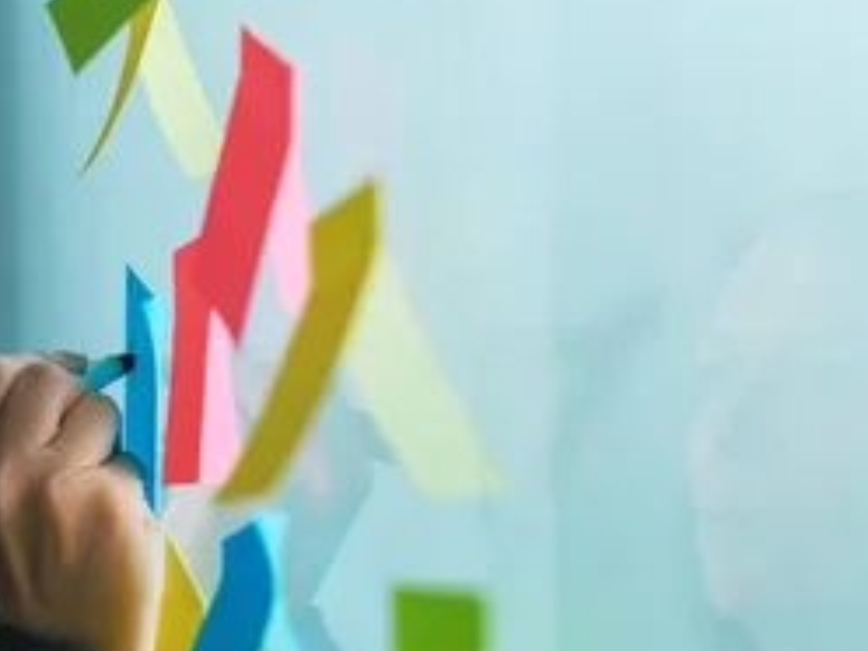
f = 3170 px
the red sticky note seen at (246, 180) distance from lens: 75.6 centimetres
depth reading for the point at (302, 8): 73.3 centimetres
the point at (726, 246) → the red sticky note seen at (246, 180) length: 19.1 centimetres
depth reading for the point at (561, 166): 64.0 centimetres
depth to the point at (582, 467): 63.2 centimetres
